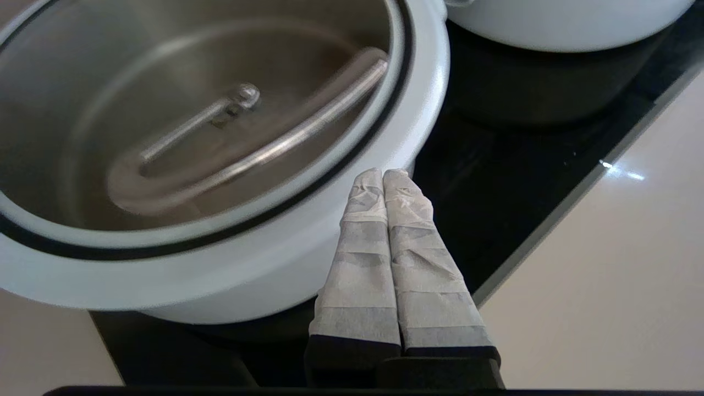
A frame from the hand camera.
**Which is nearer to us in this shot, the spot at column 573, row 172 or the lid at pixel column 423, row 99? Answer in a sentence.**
That's the lid at pixel column 423, row 99.

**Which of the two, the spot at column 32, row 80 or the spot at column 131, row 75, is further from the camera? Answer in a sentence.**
It's the spot at column 131, row 75.

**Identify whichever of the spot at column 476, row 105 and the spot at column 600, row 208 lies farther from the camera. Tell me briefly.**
the spot at column 476, row 105

